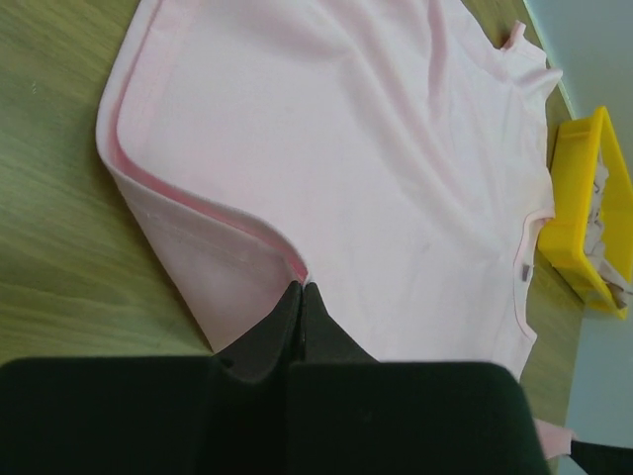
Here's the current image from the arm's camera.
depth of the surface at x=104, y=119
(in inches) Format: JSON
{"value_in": 7.2}

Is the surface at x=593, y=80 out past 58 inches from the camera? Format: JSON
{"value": false}

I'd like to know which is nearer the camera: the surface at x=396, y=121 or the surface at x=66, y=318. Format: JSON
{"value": "surface at x=66, y=318"}

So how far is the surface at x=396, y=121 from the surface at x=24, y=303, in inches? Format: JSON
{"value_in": 11.4}

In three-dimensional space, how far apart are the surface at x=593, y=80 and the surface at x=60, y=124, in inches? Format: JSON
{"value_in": 29.2}

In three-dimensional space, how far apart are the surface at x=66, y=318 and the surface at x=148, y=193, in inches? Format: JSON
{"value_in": 2.7}

